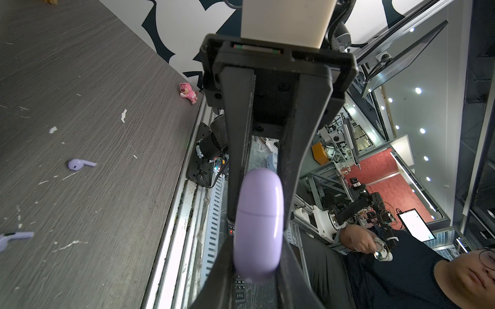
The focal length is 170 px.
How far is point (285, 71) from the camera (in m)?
0.098
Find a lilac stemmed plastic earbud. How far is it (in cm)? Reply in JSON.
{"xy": [76, 163], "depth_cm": 25.6}
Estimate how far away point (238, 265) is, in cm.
6.7
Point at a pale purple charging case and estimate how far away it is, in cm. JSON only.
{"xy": [258, 235], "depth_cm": 6.3}
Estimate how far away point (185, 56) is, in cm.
61.6
